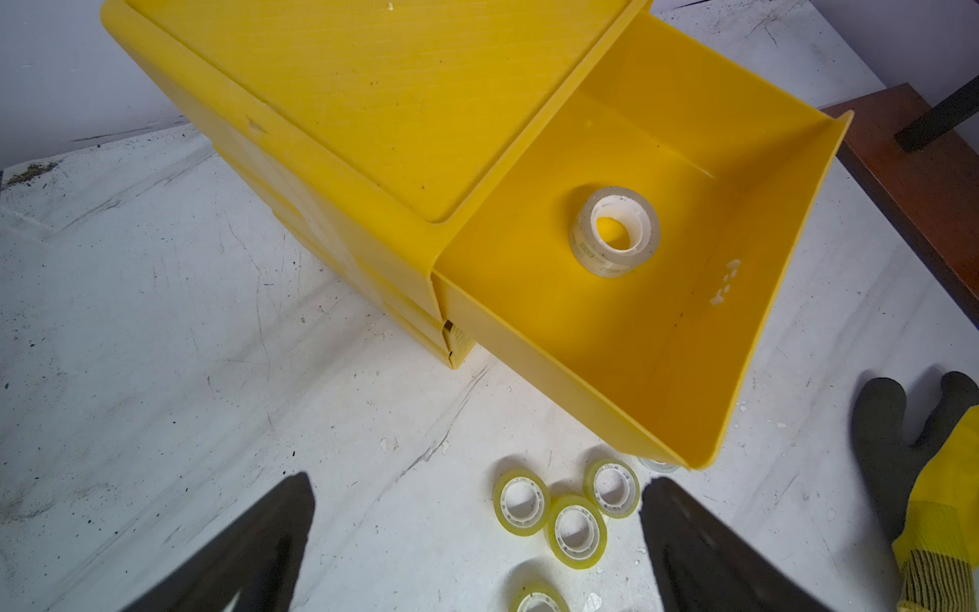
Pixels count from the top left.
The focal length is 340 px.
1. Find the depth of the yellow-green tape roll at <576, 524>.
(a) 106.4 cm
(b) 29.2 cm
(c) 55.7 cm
(b)
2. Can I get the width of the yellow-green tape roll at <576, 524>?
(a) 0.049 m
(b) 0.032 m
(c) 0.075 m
(a)
